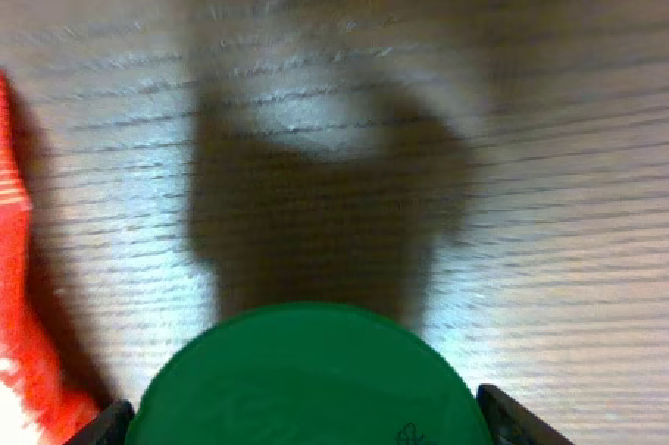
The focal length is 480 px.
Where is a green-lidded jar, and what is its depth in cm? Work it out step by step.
Pixel: (308, 428)
Edge pixels: (137, 416), (481, 416)
Size in pixels = 481 − 137 = 344 px
True size ≈ 5.6 cm
Depth = focal length × true size ÷ size in pixels = 480 × 5.6 ÷ 344 = 7.8 cm
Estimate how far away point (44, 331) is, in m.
0.132
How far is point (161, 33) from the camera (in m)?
0.085
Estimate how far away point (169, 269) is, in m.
0.117
